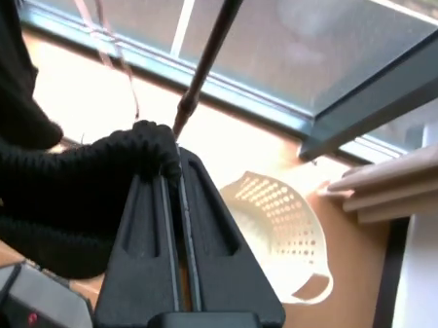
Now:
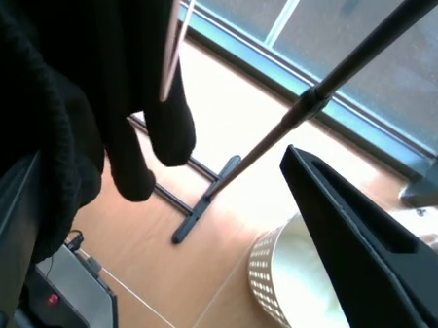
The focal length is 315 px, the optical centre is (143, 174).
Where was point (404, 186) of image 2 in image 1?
[299, 145]
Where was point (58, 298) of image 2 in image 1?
[37, 315]
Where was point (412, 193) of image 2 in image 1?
[304, 149]
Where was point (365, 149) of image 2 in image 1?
[264, 123]
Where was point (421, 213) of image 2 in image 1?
[315, 163]
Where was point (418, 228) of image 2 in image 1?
[316, 176]
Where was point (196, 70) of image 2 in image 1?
[112, 87]
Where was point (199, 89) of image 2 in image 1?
[119, 102]
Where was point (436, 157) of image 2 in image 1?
[314, 118]
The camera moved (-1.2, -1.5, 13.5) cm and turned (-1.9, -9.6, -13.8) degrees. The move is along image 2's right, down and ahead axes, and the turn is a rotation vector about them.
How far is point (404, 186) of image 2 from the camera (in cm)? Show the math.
Same point in image 1: (299, 145)
Lens distortion: too large to triangulate
Depth: about 108.3 cm
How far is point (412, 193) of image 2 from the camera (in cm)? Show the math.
Same point in image 1: (304, 149)
Lens distortion: too large to triangulate
Depth: about 102.2 cm
